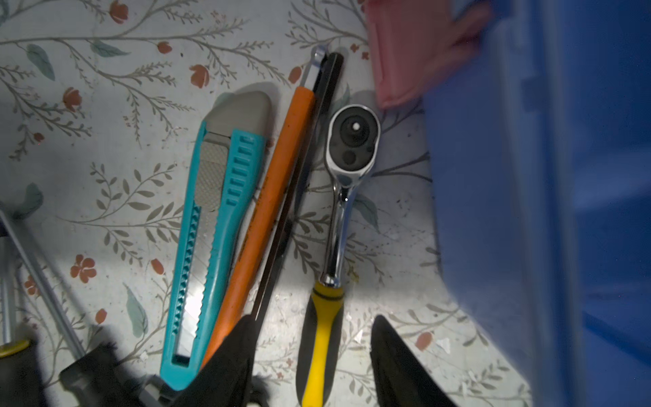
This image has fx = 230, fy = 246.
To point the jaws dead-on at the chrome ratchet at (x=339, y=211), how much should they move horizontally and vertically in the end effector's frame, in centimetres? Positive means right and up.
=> (+1.4, +3.1)
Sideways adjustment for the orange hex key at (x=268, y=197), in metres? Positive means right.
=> -0.021
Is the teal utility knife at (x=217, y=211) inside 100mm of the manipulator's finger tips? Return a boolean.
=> True
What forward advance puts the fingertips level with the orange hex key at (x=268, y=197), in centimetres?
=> 4.1
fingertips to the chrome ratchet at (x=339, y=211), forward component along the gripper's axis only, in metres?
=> 0.037
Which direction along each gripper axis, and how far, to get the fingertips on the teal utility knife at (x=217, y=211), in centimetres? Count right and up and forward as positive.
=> (-4.9, +2.8, +4.3)
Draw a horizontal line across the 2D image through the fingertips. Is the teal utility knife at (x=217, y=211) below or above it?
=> Above
